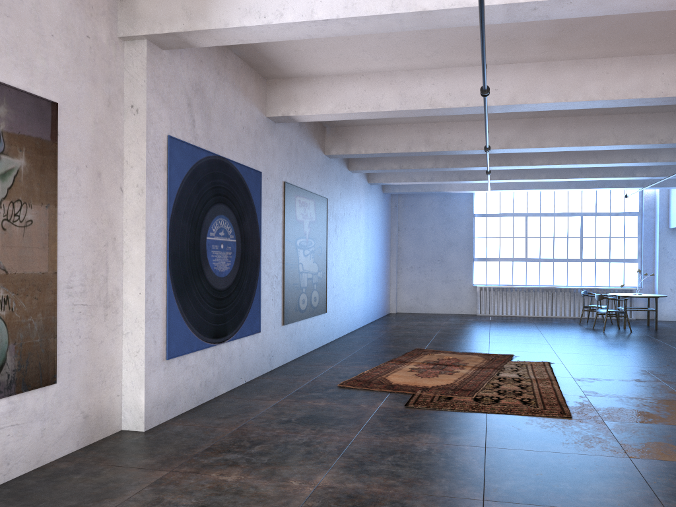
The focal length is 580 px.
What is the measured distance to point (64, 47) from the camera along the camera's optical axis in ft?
14.7

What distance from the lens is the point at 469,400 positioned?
6369 millimetres

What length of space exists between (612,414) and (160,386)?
444 centimetres

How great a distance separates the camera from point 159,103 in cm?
536

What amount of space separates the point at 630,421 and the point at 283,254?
16.6 ft

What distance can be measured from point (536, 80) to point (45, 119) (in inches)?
213

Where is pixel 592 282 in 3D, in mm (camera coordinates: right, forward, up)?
(6573, 16734, -456)

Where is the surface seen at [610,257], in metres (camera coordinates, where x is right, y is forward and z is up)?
(7.06, 16.63, 0.24)

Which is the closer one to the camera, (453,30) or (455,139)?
(453,30)

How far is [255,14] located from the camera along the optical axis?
4832 millimetres

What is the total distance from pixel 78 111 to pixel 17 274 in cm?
142

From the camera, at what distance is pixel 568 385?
23.8ft

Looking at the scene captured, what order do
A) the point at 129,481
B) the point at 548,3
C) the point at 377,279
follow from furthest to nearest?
1. the point at 377,279
2. the point at 548,3
3. the point at 129,481

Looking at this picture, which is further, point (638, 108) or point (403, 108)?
point (638, 108)

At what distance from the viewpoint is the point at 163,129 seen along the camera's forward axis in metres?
5.43

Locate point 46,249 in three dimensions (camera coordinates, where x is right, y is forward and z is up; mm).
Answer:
(-2334, 4313, 121)

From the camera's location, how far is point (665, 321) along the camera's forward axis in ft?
51.0

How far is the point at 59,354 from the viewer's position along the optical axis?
14.6 ft

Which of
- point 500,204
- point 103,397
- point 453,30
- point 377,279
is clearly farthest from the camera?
point 500,204

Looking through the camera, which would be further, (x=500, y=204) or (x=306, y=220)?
(x=500, y=204)

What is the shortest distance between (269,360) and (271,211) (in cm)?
207

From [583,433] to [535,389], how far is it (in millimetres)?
1754

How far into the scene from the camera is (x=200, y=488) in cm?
390
